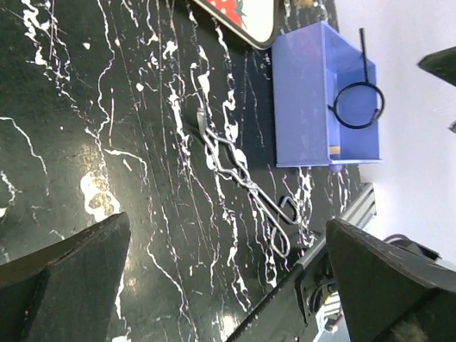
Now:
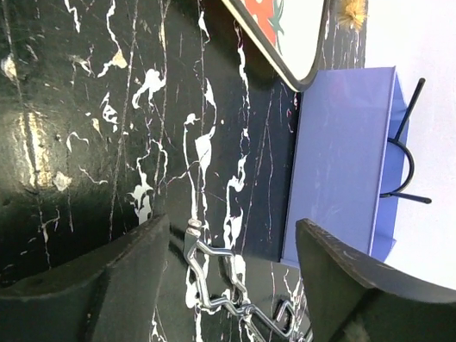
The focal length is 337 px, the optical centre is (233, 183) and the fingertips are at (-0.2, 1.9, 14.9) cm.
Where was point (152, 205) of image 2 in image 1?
[179, 106]
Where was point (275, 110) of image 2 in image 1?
[251, 64]
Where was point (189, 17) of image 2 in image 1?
[184, 15]
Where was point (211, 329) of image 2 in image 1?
[227, 189]
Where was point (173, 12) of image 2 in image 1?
[176, 14]
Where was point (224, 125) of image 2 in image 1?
[215, 70]
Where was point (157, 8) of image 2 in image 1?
[167, 13]
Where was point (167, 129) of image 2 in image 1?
[182, 70]
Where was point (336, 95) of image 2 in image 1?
[291, 48]
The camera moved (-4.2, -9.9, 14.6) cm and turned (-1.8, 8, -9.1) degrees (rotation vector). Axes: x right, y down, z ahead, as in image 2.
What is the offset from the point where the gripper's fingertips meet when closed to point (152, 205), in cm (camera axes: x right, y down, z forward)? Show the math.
In image 1: (179, 106)
Lens distortion: small
Without the rotation = (179, 106) rotated by (1.8, -8, 9.1) degrees = (143, 81)
Parallax in y = 81 - 205 = -124 px
Pixels from centre = 81 - 183 = -102 px
Depth = (focal length × move down - pixels from centre × move ahead) / parallax = (337 × (-9.9) - (-102) × 14.6) / (-124) = (-3336.3 - (-1489.2)) / (-124) = -1847.1 / (-124) = 14.9 cm
Right of the camera = (x - centre x) × depth / focal length = (152 - 233) × 14.9 / 337 = -3.6 cm
Down from the camera = (y - centre y) × depth / focal length = (205 - 183) × 14.9 / 337 = 1.0 cm
From the fingertips = (right, down, depth) - fingertips = (-3.6, 1.0, 14.9) - (-0.2, 1.9, 14.9) = (-3.4, -0.9, 0.0) cm
Between the fingers? maybe
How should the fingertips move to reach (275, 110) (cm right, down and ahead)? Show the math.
In image 1: (251, 64)
Lens distortion: small
Without the rotation = (251, 64) rotated by (1.8, -8, 9.1) degrees = (224, 53)
Parallax in y = 53 - 110 = -57 px
Pixels from centre = 53 - 183 = -130 px
Depth = (focal length × move down - pixels from centre × move ahead) / parallax = (337 × (-9.9) - (-130) × 14.6) / (-57) = (-3336.3 - (-1898)) / (-57) = -1438.3 / (-57) = 25.2 cm
Right of the camera = (x - centre x) × depth / focal length = (275 - 233) × 25.2 / 337 = 3.1 cm
Down from the camera = (y - centre y) × depth / focal length = (110 - 183) × 25.2 / 337 = -5.5 cm
From the fingertips = (right, down, depth) - fingertips = (3.1, -5.5, 25.2) - (-0.2, 1.9, 14.9) = (3.3, -7.4, 10.3) cm
Between the fingers? no
